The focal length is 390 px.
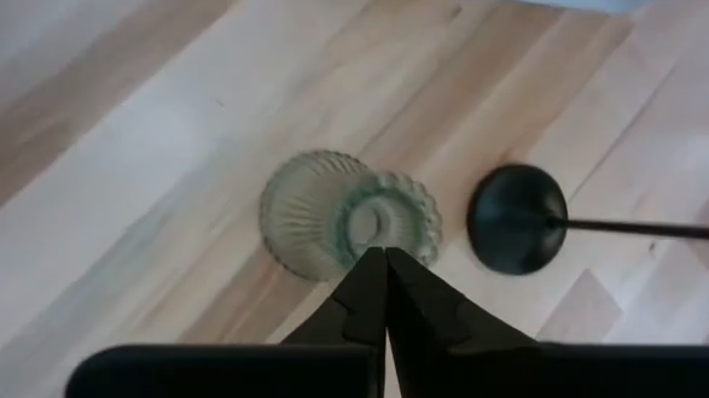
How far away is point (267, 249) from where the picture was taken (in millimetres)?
217

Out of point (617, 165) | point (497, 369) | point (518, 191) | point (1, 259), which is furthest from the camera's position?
point (617, 165)

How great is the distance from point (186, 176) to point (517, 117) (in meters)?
0.215

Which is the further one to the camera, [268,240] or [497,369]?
[268,240]

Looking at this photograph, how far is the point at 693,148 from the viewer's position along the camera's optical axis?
1.072 ft

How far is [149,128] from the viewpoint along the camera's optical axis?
7.80 inches

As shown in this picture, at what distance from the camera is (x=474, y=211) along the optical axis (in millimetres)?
247

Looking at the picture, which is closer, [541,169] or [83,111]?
[83,111]

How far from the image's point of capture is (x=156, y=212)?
199mm

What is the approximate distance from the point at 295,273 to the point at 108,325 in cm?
9.6

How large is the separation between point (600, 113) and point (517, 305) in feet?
0.518

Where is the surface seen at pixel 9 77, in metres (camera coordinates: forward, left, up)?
(0.179, 0.161, 0.057)

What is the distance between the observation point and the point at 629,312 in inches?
11.97

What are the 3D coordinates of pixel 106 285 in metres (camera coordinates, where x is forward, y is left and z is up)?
(0.192, 0.123, -0.043)

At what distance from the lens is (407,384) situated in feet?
0.268

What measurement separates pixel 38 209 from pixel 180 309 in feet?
0.270

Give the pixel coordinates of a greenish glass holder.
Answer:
(347, 215)

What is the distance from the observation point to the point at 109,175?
0.632ft
